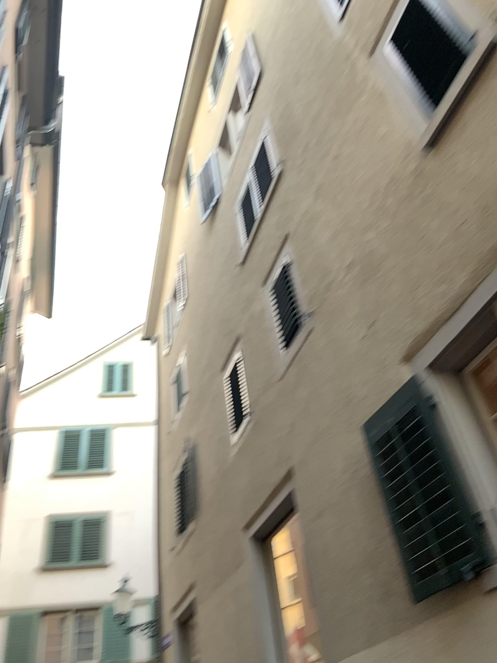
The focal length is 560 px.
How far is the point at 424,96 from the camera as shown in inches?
179

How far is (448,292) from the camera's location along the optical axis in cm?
399

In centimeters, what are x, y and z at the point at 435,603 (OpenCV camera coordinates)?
(125, 184, 374)

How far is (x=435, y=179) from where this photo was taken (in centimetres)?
425

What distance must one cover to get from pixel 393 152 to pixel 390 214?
1.87 ft

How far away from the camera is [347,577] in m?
4.83

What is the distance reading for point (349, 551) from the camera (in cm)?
481

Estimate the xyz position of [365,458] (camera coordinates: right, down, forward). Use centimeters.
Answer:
(98, 109, 471)

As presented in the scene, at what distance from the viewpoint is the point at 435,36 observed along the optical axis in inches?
173

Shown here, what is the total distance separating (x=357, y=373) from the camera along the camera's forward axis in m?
4.95

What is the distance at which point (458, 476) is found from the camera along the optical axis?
3.65 m

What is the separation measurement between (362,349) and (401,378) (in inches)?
24.0

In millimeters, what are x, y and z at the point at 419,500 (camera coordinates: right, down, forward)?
(1182, 1182, 3871)

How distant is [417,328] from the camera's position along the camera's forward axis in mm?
4273
